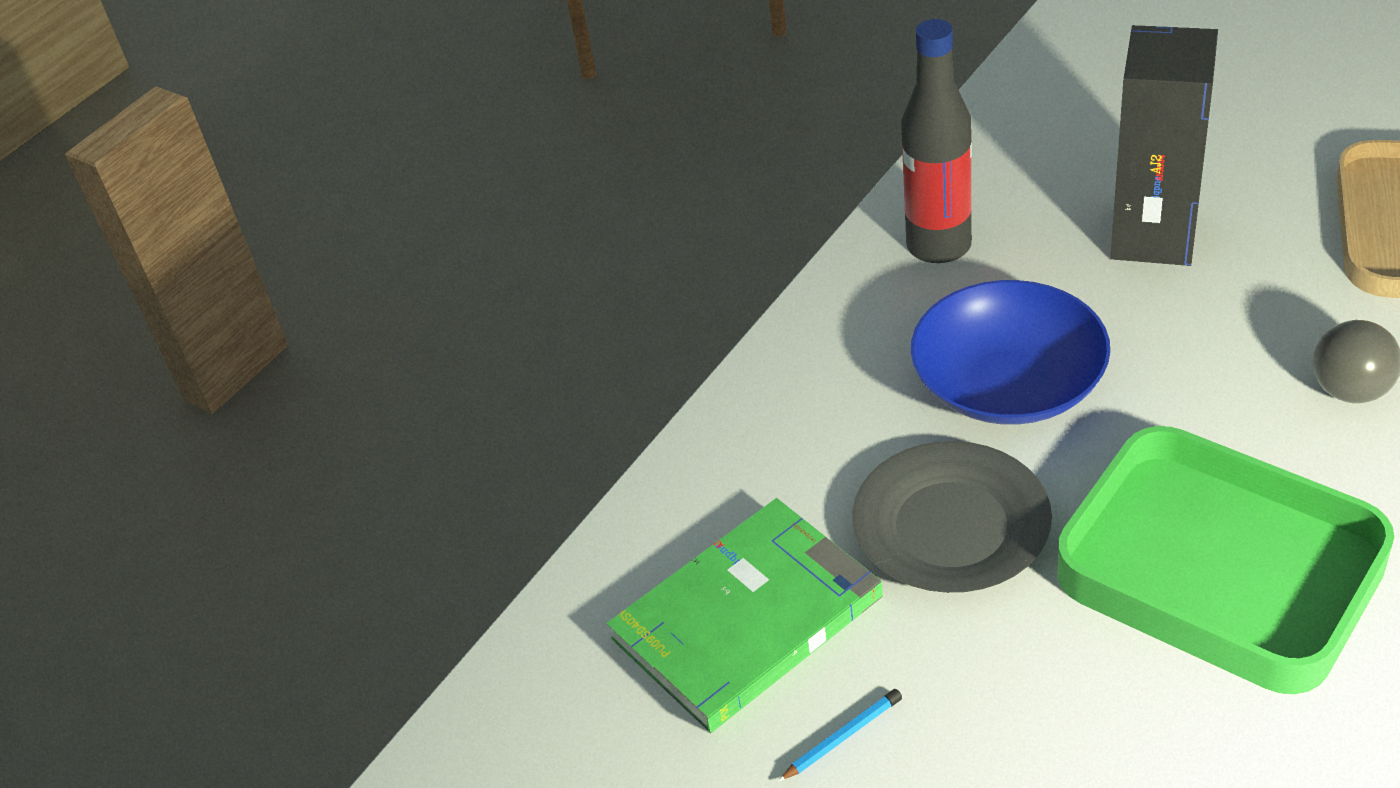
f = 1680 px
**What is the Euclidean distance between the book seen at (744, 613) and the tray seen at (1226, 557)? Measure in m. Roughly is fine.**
Somewhere around 0.4 metres.

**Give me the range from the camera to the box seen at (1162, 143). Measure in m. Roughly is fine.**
The box seen at (1162, 143) sits about 1.4 metres away.

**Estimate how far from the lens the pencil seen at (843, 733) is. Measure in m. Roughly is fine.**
Somewhere near 1.2 metres.

